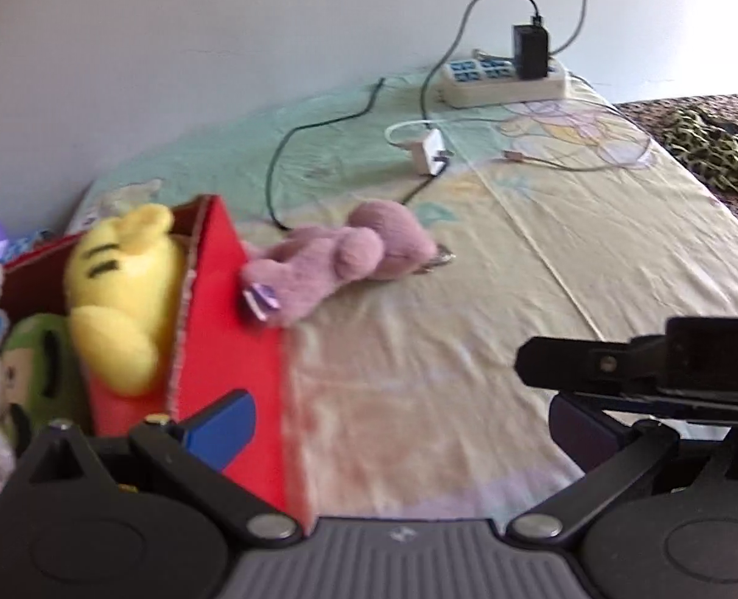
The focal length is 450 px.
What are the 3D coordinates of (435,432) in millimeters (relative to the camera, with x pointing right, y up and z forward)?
(39, -80, 265)

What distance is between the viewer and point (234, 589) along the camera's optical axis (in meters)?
0.047

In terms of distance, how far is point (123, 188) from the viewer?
0.566 metres

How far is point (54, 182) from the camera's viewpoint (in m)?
0.613

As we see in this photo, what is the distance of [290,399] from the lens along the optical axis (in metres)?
0.300

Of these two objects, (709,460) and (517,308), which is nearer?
(709,460)

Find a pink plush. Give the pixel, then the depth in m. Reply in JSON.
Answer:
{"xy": [344, 257], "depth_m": 0.279}

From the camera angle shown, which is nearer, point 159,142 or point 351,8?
point 351,8

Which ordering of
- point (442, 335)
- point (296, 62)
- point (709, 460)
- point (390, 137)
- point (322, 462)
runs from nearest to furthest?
1. point (709, 460)
2. point (322, 462)
3. point (442, 335)
4. point (390, 137)
5. point (296, 62)

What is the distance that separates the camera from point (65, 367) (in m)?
0.217

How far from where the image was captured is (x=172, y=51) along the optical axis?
523 mm

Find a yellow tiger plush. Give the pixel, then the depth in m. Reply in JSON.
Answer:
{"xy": [118, 294], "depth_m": 0.184}

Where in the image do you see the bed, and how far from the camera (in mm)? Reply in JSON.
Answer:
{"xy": [604, 269], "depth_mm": 317}

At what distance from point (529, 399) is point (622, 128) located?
36.5cm

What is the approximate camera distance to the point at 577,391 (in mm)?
128

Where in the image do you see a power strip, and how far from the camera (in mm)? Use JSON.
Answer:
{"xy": [505, 81], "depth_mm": 488}

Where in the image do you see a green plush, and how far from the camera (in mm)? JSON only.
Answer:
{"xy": [36, 366], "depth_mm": 209}

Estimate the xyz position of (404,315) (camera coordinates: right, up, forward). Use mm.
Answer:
(26, -11, 328)

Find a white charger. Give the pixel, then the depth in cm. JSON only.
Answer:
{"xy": [428, 150], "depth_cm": 41.7}

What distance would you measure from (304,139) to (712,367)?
1.732 ft

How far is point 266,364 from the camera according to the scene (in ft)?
0.945

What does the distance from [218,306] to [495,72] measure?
1.522 feet

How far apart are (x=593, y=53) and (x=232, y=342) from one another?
743mm
